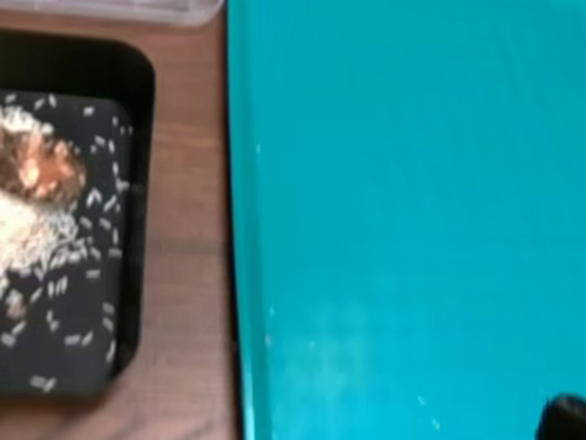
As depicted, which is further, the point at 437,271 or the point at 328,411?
the point at 437,271

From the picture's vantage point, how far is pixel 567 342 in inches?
14.07

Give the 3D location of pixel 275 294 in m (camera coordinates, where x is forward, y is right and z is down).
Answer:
(0.328, -0.010, 0.038)

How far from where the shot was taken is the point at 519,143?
41.8cm

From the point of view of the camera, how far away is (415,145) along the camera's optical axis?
0.40m

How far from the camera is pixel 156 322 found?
1.013 feet

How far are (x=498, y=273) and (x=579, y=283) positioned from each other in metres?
0.05

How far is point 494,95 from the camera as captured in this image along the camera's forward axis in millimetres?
434

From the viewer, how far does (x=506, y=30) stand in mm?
469

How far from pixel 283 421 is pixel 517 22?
1.113ft

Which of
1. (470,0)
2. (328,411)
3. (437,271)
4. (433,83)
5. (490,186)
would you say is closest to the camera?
(328,411)

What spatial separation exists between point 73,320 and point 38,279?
0.03 m

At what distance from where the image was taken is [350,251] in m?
0.35

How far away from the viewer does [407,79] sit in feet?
1.39

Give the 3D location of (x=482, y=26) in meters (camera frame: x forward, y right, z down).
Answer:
(0.464, 0.134, -0.138)

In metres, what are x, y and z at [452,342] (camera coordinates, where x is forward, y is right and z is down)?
(0.340, 0.081, 0.062)

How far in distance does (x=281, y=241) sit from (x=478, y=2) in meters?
0.26

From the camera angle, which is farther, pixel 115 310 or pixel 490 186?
pixel 490 186

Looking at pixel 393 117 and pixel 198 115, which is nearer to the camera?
pixel 198 115

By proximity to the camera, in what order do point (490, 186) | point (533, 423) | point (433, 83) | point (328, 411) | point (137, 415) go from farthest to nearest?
point (433, 83), point (490, 186), point (533, 423), point (328, 411), point (137, 415)

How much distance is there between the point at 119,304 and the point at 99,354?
0.03 m

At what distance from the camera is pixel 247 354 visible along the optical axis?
298 millimetres

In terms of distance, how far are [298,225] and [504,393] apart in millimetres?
133
